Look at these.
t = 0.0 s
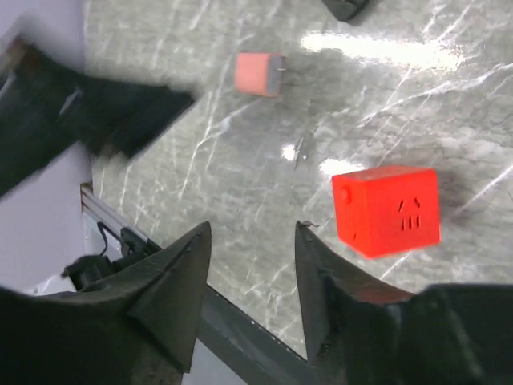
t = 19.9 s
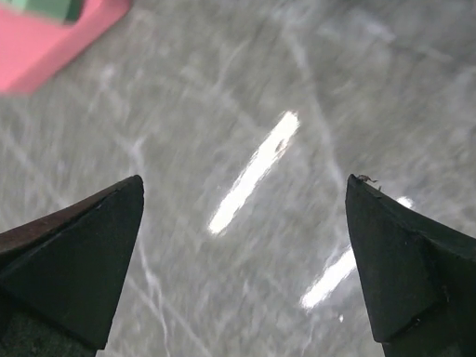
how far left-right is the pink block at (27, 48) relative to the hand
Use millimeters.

left: 172

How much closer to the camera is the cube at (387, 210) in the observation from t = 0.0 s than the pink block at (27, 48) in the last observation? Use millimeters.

53

